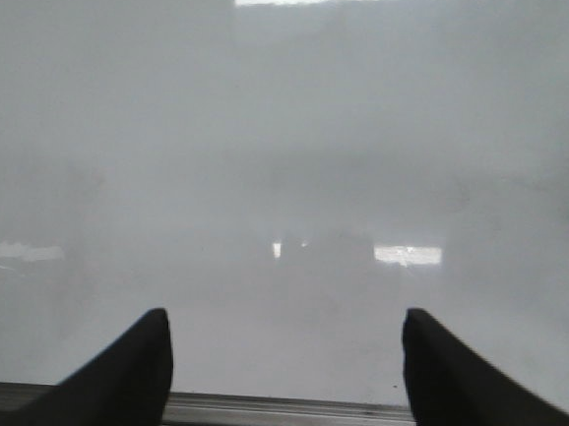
Input: distance from camera to the point at (x=107, y=191)?
Output: 31.4 centimetres.
Input: What's the z-distance of the point at (x=540, y=179) from the camera?
Output: 28.5 centimetres or so.
Input: does the point at (x=202, y=186) exceed 20 centimetres in distance from the camera
Output: yes
Input: Depth to the point at (x=450, y=131), please.
Output: Roughly 29.1 centimetres from the viewpoint.
Input: Please estimate how far the point at (x=266, y=268) lies from the point at (x=450, y=131).
Output: It's about 14.0 centimetres.
Input: How far off is the point at (x=202, y=186) from the point at (x=107, y=191)?
Output: Somewhere around 6.2 centimetres.
Input: Tell me the distance from the camera to the point at (x=538, y=227).
Output: The depth is 28.6 centimetres.
Input: What depth does the camera see the point at (x=483, y=201) at?
Output: About 28.9 centimetres from the camera.
